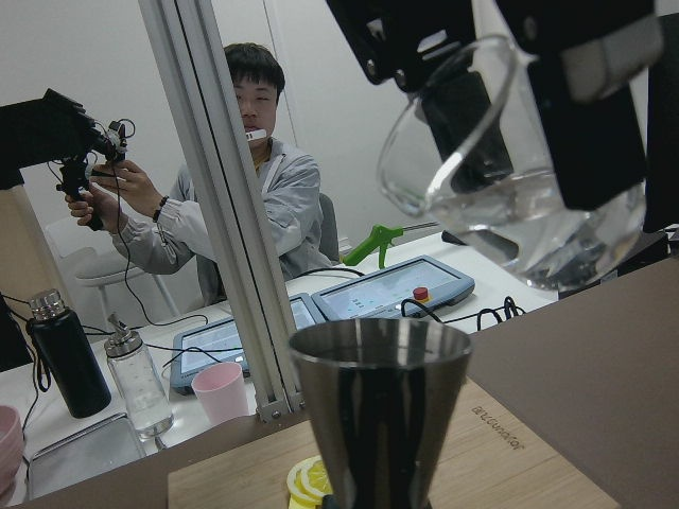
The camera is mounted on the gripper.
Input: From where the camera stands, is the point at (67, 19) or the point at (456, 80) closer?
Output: point at (456, 80)
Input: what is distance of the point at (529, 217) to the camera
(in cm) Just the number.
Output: 19.9
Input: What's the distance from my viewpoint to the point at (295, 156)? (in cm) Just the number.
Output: 130.2
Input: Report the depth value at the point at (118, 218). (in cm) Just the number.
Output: 111.7
